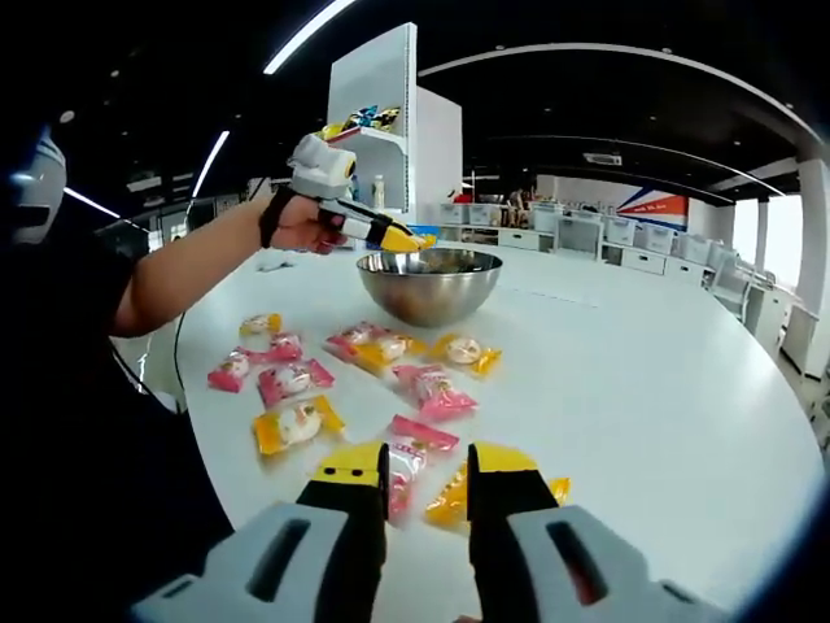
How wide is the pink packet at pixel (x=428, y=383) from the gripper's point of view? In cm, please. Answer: ~3.5 centimeters
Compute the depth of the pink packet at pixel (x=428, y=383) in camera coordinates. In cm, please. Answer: ~22.7 centimeters
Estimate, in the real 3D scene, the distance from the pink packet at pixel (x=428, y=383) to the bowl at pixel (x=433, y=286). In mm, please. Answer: ~111 millimeters
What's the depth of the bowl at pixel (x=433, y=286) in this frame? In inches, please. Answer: ~11.6 inches
